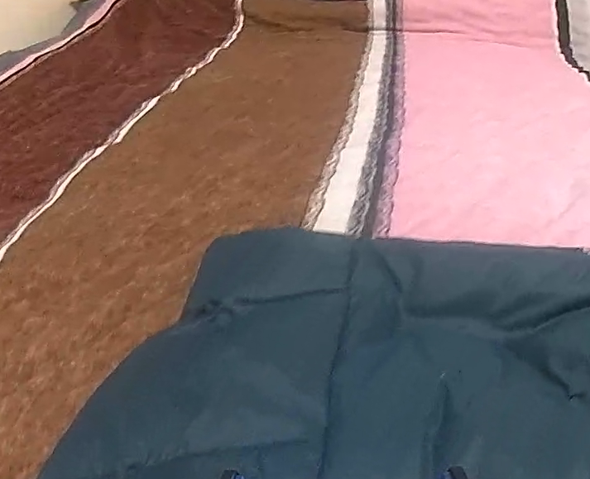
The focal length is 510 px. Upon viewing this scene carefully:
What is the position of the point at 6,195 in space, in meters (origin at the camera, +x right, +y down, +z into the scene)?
(-0.328, -0.067, 0.522)

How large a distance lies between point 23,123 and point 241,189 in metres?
0.436

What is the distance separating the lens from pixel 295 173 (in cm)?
48.8

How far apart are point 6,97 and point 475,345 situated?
82.0cm

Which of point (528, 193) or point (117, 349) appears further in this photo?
point (528, 193)

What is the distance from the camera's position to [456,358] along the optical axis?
0.219m

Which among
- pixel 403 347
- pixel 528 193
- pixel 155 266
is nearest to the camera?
pixel 403 347

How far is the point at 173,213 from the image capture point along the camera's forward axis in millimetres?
445

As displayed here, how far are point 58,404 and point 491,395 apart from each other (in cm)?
25.0

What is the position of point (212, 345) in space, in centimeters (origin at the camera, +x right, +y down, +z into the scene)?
(-4.0, 4.9, 23.9)

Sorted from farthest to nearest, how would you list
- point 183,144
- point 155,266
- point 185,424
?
point 183,144 > point 155,266 > point 185,424

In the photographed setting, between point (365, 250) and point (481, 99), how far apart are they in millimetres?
472

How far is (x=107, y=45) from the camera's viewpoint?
957 mm

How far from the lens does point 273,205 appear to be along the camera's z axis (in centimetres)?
44.2

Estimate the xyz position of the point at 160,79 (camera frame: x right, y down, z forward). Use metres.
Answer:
(-0.221, -0.272, 0.807)

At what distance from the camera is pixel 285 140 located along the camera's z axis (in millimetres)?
557

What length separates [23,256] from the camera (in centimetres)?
42.2

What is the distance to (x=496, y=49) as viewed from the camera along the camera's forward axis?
0.920 m

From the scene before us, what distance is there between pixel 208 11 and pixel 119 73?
1.164 ft

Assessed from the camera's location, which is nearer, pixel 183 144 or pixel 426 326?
pixel 426 326

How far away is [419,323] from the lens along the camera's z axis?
0.795ft

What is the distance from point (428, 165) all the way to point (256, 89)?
1.047 ft

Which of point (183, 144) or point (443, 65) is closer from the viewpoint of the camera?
point (183, 144)
